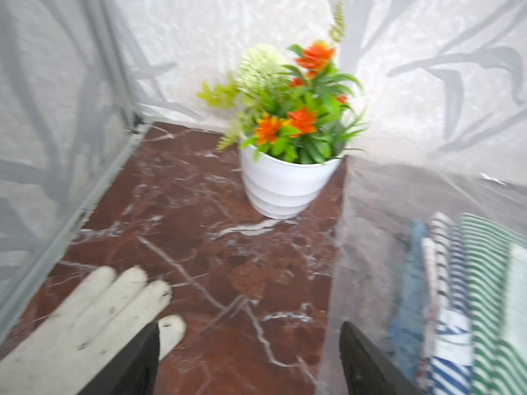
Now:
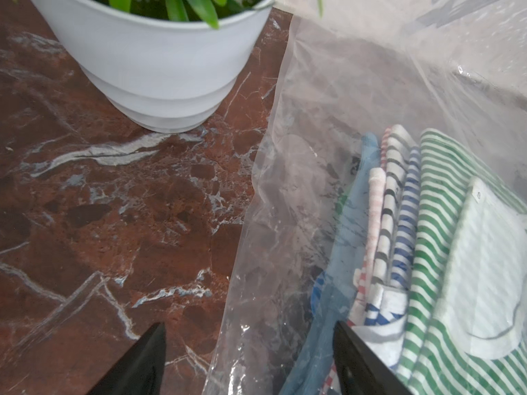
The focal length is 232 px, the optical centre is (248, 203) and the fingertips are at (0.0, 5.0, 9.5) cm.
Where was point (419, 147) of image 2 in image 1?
[459, 225]
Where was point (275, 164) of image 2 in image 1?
[350, 238]
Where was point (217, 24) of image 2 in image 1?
[323, 164]
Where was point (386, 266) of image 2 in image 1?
[447, 299]
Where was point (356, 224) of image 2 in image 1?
[418, 277]
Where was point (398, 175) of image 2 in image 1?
[445, 243]
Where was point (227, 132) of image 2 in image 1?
[313, 219]
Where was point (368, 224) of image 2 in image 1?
[426, 274]
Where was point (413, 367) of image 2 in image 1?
[491, 373]
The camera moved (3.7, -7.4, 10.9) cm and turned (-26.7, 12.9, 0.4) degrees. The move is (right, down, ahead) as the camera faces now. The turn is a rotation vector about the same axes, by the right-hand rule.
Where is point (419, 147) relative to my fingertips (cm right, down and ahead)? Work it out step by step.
In image 1: (459, 225)
Lens distortion: small
Corrected for the turn = (459, 225) rotated by (26.7, -12.9, -0.4) degrees = (388, 116)
Parallax in x = 388 - 419 = -31 px
Pixels from centre = 388 - 248 = 140 px
Depth = (focal length * move right - pixels from centre * move ahead) / parallax = (232 * 3.7 - 140 * 10.9) / (-31) = (858.4 - 1526) / (-31) = -667.6 / (-31) = 21.5 cm
Right of the camera ≈ 16.0 cm
Down from the camera ≈ -5.0 cm
From the fingertips = (right, down, depth) - fingertips = (16.0, -5.0, 21.5) - (0.0, 5.0, 9.5) = (16.0, -10.0, 12.0) cm
Between the fingers? no
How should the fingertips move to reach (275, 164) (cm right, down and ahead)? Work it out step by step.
In image 1: (350, 238)
Lens distortion: small, but non-square pixels can throw off triangulation
Depth by eye ≈ 21.8 cm
Right of the camera ≈ 2.5 cm
Down from the camera ≈ -3.4 cm
From the fingertips = (right, down, depth) - fingertips = (2.5, -3.4, 21.8) - (0.0, 5.0, 9.5) = (2.5, -8.4, 12.3) cm
Between the fingers? no
